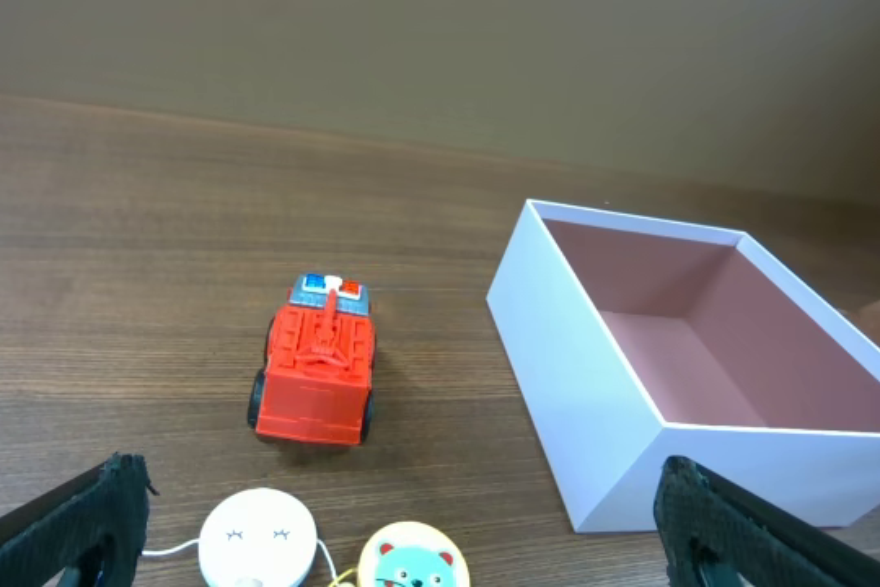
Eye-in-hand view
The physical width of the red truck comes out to 4.9 cm.
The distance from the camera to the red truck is 23.5 cm.
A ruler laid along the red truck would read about 8.4 cm.
